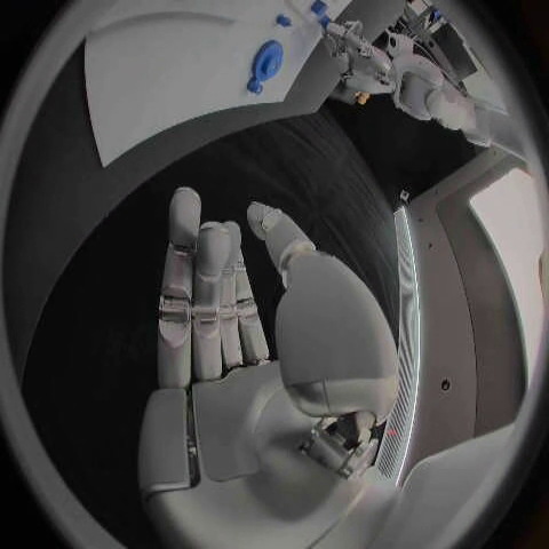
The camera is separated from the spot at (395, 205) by 217.0 cm.
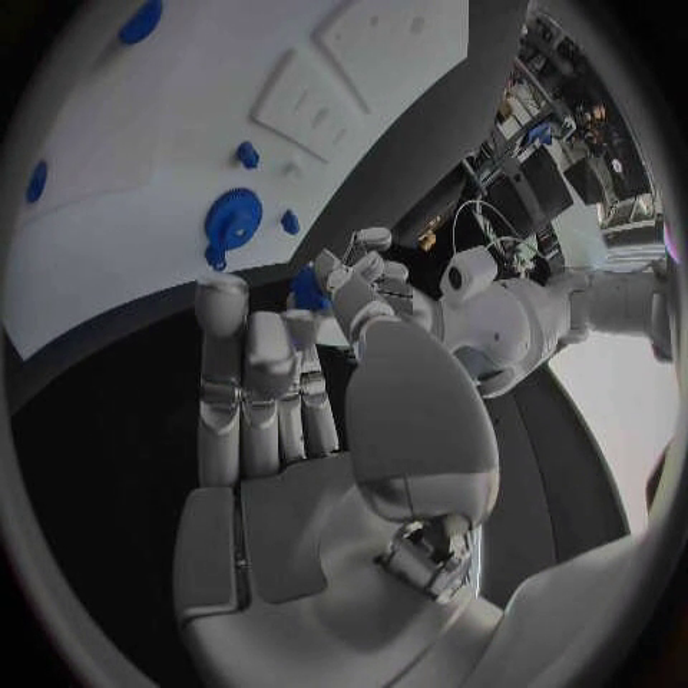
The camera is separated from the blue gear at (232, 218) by 14.9 cm.
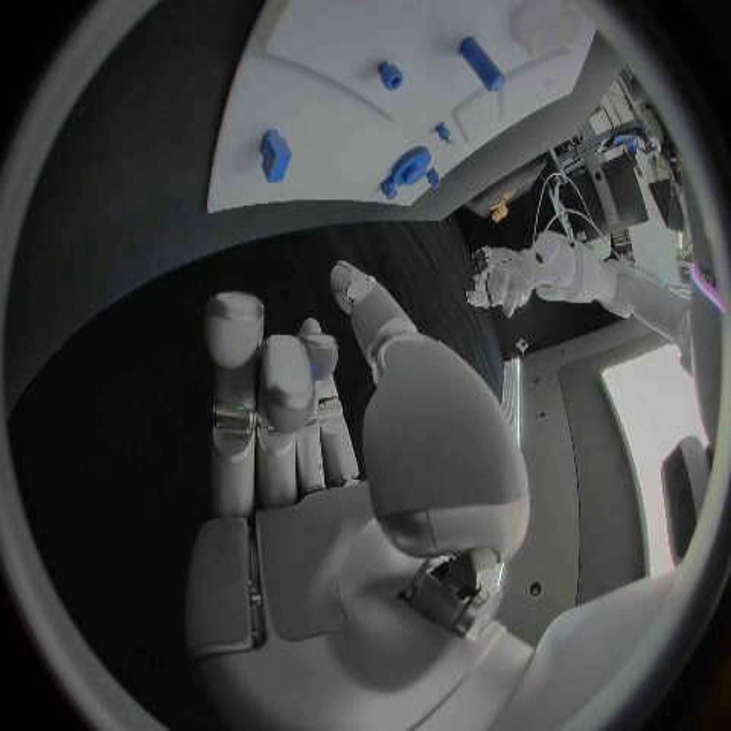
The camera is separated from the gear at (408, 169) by 22.1 cm.
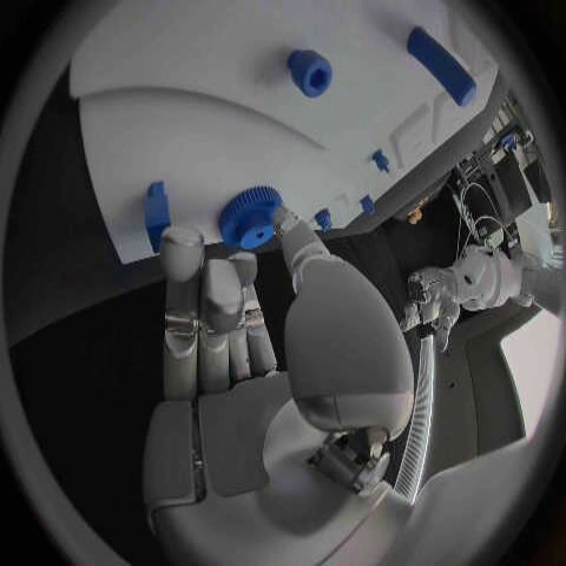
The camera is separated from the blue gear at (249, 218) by 11.7 cm.
